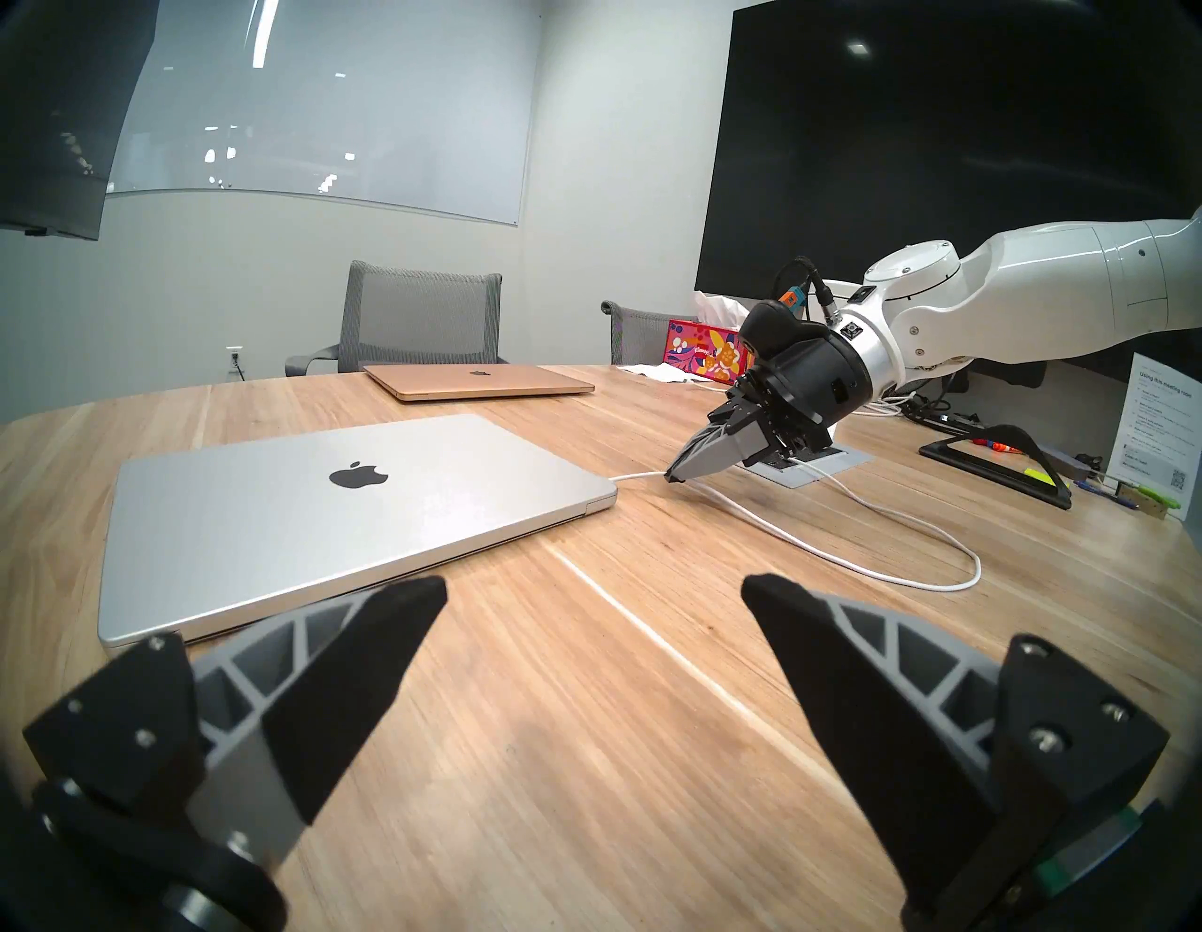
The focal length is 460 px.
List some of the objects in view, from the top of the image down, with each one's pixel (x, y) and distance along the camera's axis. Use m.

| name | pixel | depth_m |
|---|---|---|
| whiteboard | [425, 104] | 1.967 |
| gray mesh chair | [390, 315] | 1.293 |
| gray mesh chair | [637, 337] | 1.169 |
| colorful red box | [716, 353] | 1.016 |
| rose gold laptop | [407, 383] | 0.592 |
| silver laptop | [201, 543] | 0.211 |

